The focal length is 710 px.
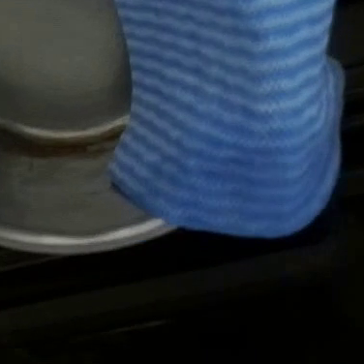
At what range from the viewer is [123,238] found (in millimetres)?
265

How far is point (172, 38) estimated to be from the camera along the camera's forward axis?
227 mm

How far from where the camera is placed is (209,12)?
213 mm

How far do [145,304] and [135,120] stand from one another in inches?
5.29

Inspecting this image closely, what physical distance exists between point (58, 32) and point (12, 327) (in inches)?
6.11

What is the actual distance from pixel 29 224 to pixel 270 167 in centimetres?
9.1

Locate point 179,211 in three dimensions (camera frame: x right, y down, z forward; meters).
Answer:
(-0.001, 0.010, 0.249)

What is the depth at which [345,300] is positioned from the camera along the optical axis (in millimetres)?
169

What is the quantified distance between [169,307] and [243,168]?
0.146 meters

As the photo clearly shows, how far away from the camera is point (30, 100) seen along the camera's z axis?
0.313m

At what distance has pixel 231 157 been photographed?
23.1cm

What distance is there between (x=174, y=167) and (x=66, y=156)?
8.2 cm

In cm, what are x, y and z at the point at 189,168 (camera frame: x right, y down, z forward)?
(0.2, -0.4, 24.0)

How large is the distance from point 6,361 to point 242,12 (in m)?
0.139

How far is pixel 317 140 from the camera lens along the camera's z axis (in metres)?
0.232

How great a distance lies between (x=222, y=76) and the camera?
222 millimetres

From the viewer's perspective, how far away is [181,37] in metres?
0.225

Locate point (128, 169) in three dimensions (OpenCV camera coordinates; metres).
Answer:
(-0.019, -0.004, 0.257)
